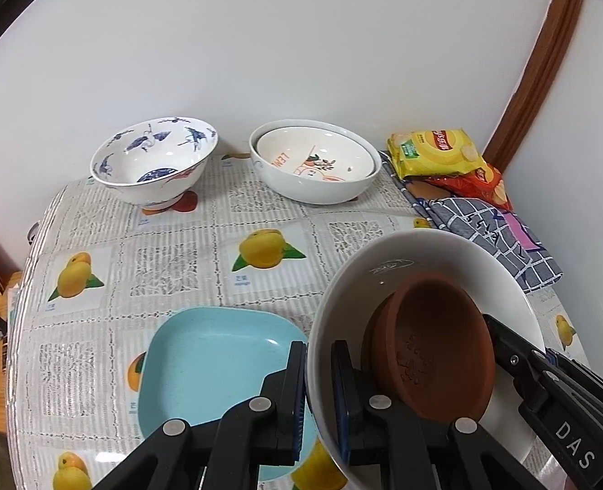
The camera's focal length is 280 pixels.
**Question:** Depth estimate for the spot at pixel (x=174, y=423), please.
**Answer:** Approximately 6.2 cm.

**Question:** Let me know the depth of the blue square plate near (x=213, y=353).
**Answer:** Approximately 22.7 cm.

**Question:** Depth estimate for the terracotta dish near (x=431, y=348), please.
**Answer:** Approximately 12.0 cm.

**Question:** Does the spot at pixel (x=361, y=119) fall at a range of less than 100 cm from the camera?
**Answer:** Yep.

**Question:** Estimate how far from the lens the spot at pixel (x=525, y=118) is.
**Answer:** Approximately 48.6 cm.

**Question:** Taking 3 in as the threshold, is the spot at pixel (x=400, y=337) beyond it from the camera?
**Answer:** Yep.

